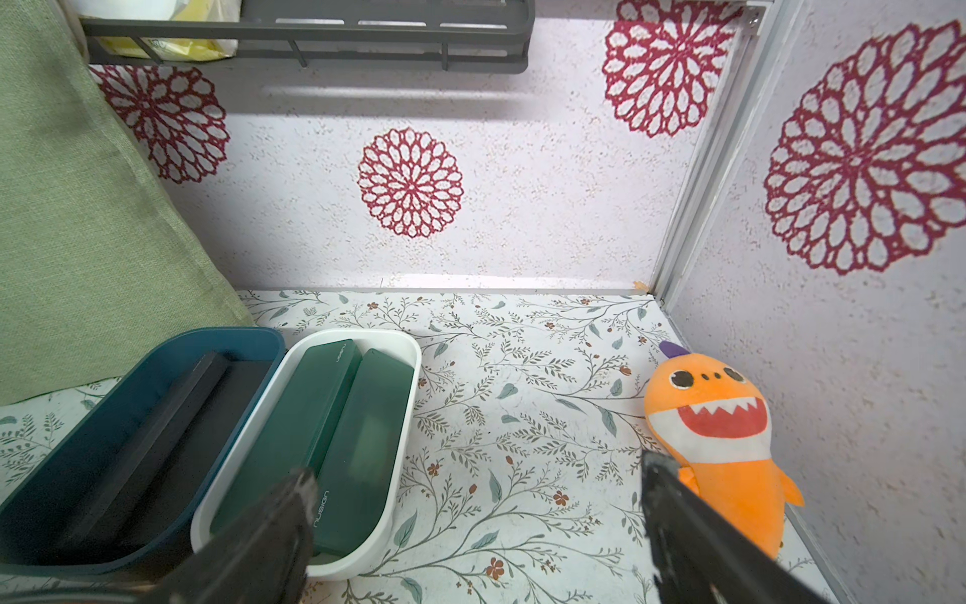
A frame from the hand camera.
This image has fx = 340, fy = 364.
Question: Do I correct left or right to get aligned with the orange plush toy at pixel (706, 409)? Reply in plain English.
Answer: Looks like right.

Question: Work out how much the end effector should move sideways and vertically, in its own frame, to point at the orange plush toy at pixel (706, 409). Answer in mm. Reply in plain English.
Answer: It's 226 millimeters right and 159 millimeters down.

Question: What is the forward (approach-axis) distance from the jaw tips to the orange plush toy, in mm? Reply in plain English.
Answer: Something like 195 millimeters.

